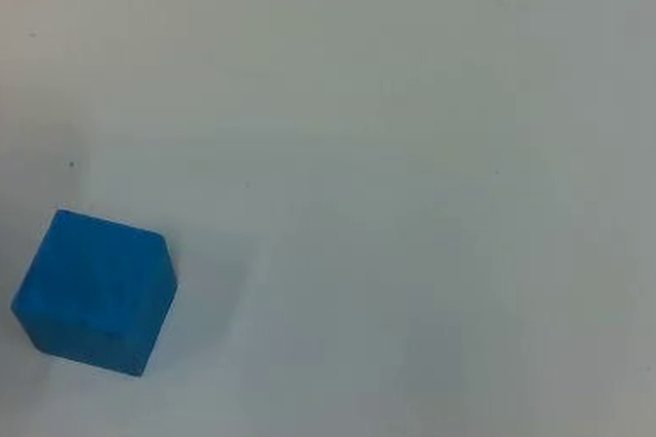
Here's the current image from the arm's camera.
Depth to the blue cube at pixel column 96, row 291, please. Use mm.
430 millimeters
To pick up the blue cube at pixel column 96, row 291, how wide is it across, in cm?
6.5 centimeters
